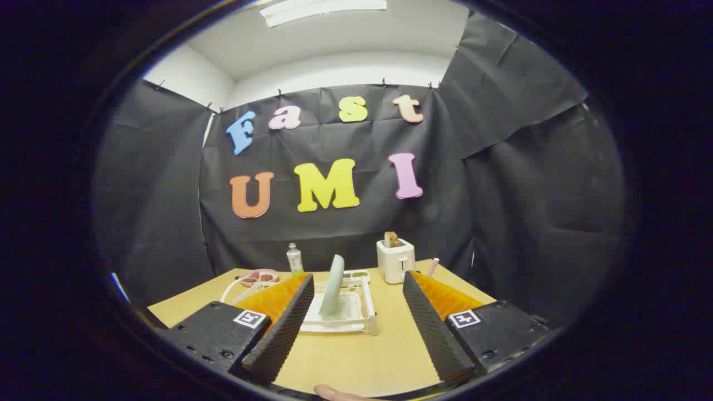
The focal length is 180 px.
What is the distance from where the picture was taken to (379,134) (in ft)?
3.416

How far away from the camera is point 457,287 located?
481 millimetres

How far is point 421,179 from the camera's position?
1019 millimetres

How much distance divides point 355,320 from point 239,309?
34.0cm

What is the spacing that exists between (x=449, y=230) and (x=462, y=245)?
0.488 feet

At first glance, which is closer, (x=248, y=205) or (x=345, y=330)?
(x=345, y=330)

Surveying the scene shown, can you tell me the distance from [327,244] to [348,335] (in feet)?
2.185

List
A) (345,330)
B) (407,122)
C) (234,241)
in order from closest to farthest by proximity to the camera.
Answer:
(345,330) → (234,241) → (407,122)

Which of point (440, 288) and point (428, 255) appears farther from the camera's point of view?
point (428, 255)

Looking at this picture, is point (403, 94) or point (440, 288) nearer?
point (440, 288)

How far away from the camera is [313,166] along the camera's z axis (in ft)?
3.262

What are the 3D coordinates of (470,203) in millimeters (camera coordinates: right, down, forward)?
(682, -8, 974)

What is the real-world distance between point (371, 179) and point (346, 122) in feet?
1.531

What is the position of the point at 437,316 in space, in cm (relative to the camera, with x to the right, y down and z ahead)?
(4.1, 7.0, 7.2)

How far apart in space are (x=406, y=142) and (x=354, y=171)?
0.400m

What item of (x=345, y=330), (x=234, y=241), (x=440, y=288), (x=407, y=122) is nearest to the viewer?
(x=440, y=288)

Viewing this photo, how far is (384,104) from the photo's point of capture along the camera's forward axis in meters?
1.063

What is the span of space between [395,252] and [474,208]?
0.665 metres

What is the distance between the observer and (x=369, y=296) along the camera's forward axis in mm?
367

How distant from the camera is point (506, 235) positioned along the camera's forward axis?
66.1 cm

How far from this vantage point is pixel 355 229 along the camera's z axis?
3.192 feet

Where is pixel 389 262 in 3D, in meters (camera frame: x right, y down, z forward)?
(0.104, 0.248, 0.635)

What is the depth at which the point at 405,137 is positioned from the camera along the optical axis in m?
1.052
